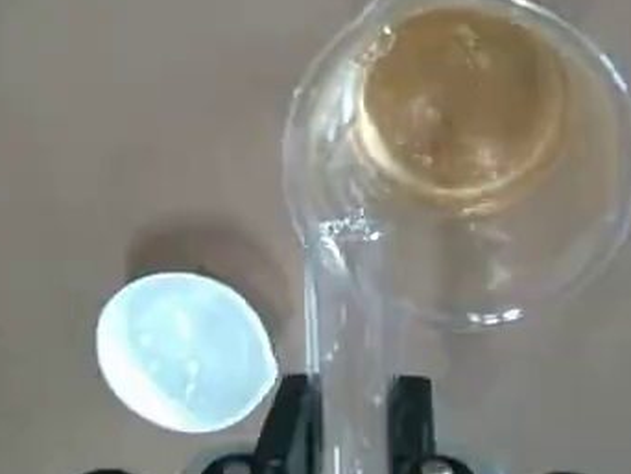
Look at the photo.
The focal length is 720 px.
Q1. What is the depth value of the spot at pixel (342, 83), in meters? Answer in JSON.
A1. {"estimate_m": 0.244}

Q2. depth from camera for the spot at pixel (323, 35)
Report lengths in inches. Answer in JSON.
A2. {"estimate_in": 9.6}

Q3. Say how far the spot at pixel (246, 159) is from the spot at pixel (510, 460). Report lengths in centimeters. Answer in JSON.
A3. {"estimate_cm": 16.6}

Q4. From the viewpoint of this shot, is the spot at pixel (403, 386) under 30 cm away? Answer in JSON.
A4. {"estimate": true}

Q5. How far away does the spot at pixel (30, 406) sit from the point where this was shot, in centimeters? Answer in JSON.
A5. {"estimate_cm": 33.2}

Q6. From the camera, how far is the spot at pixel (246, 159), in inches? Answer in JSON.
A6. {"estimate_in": 10.5}

